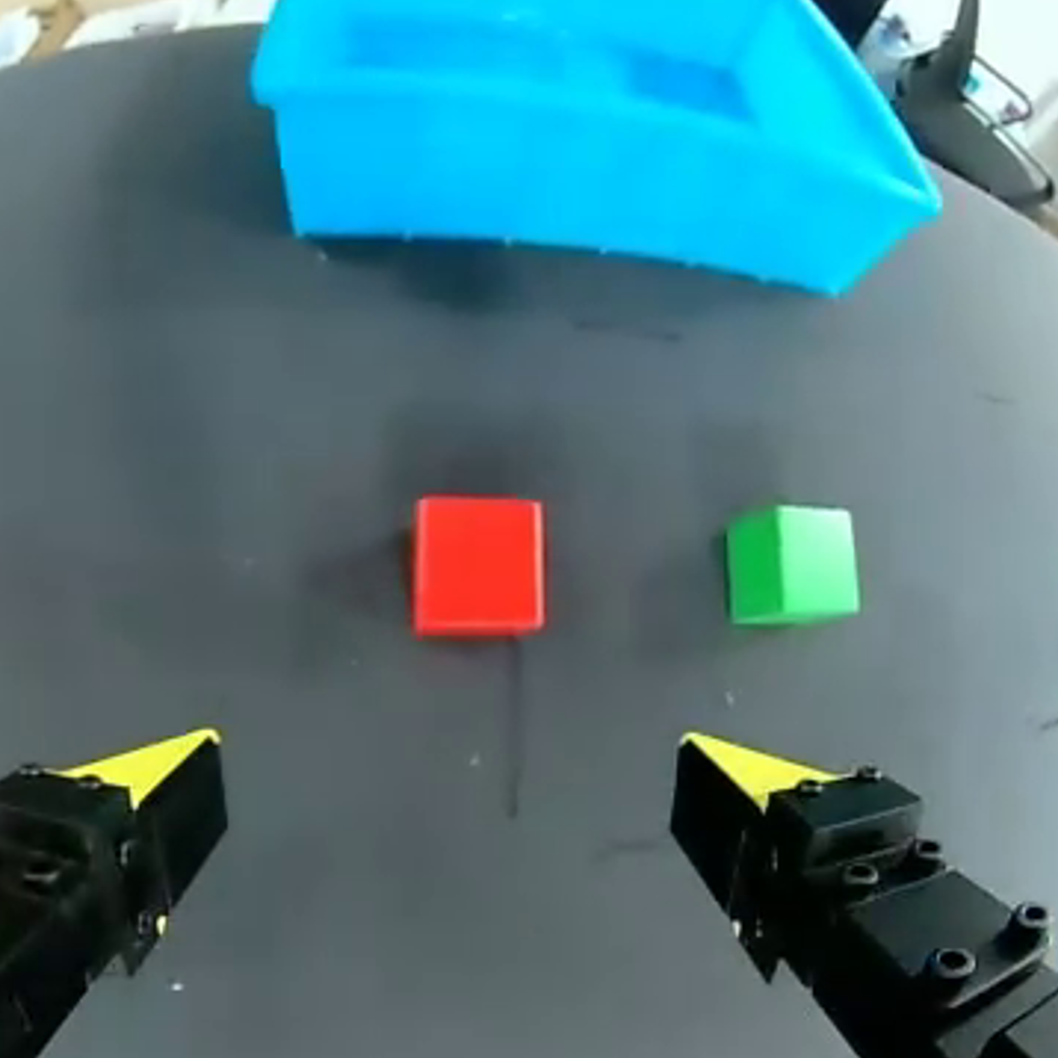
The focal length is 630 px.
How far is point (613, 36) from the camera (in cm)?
23.9
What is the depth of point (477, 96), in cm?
13.7
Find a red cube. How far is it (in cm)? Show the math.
Position in the image: (477, 565)
Endpoints: (478, 497), (478, 636)
Apparent size = 636 - 497 = 139 px
Real size: about 3.2 cm
Distance from the camera = focal length * real size / apparent size = 630 * 3.2 / 139 = 14.5 cm
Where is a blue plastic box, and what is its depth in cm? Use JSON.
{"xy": [571, 193], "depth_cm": 17.7}
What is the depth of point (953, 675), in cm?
17.9
